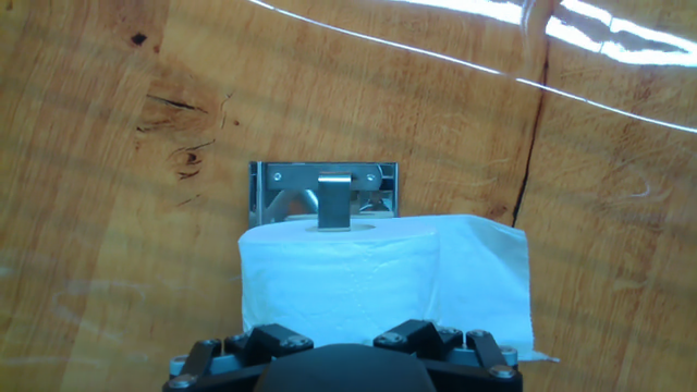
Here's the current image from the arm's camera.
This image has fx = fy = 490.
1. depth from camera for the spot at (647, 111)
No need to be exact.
352 mm.
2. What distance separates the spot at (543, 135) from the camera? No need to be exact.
350 mm.
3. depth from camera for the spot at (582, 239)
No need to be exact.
351 mm.
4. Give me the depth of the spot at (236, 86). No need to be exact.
343 mm.
